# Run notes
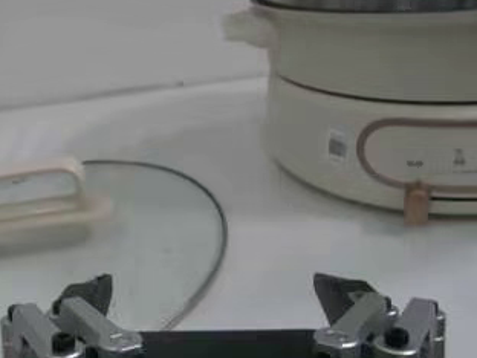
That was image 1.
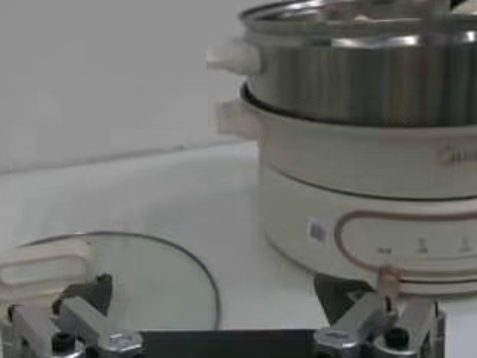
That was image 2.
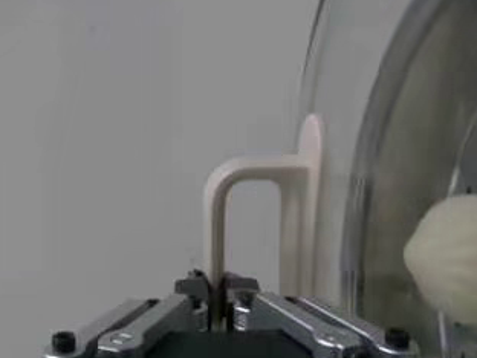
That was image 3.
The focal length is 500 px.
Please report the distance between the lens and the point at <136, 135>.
20.5 inches.

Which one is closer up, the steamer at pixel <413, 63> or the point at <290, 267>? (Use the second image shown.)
The steamer at pixel <413, 63>.

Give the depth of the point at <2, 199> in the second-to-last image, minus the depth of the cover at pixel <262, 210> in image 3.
4.8 inches.

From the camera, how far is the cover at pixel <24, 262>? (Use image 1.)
14.1 inches.

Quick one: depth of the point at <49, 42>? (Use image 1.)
26.5 inches.

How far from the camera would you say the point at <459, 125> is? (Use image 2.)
13.7 inches.

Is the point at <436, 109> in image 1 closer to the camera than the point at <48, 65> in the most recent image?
Yes.

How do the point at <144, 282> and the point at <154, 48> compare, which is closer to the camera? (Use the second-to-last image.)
The point at <144, 282>.

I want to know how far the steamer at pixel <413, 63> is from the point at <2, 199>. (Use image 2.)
21.6 inches.

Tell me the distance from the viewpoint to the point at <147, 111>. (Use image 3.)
20.5 inches.

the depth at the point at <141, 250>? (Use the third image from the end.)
14.4 inches.

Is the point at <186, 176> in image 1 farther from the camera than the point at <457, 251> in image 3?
Yes.

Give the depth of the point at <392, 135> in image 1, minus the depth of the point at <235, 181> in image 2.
-12.2 inches.

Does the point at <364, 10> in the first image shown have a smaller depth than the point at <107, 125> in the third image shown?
Yes.

